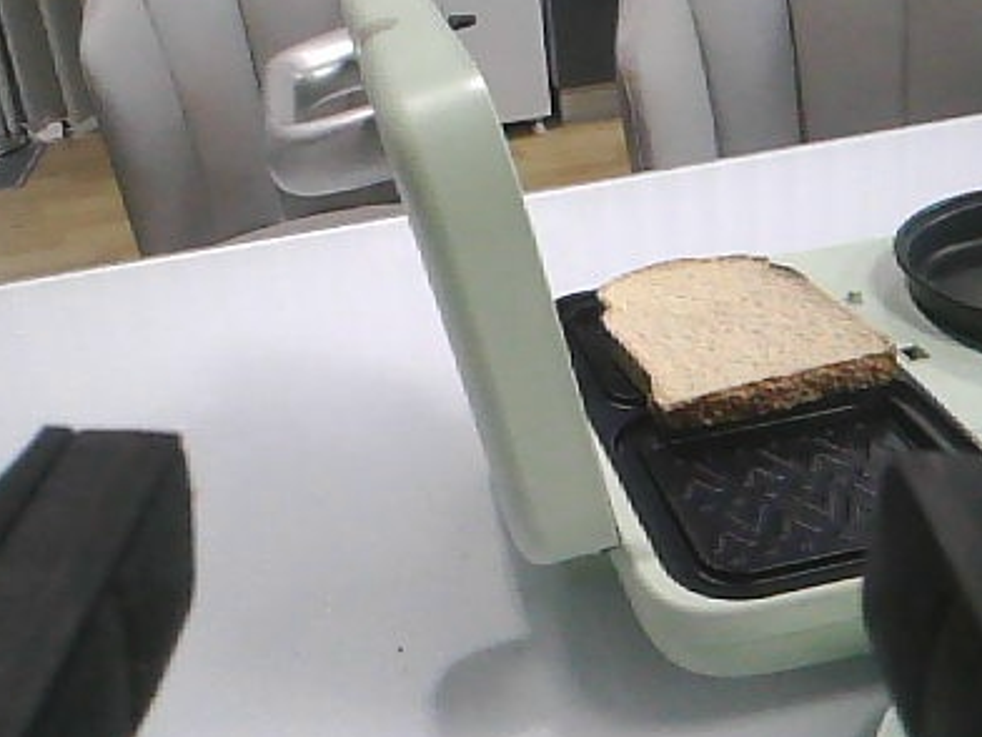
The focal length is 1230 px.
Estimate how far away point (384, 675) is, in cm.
47.1
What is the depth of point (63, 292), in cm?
85.3
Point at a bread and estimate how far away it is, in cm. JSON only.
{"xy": [727, 339], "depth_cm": 53.9}
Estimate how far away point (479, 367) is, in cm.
35.2
